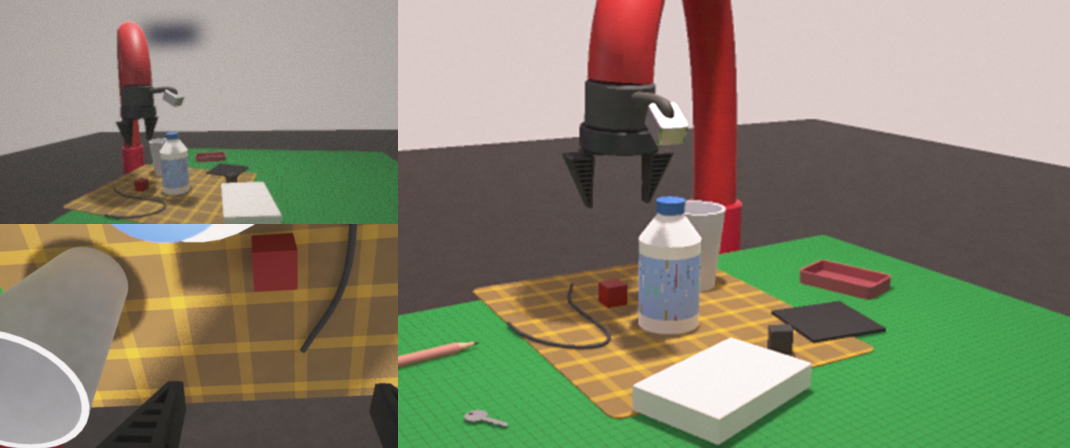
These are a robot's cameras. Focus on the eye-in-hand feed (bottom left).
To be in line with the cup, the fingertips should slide 0.09m left.
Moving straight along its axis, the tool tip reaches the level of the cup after 0.03m.
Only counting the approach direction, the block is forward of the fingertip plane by 0.09m.
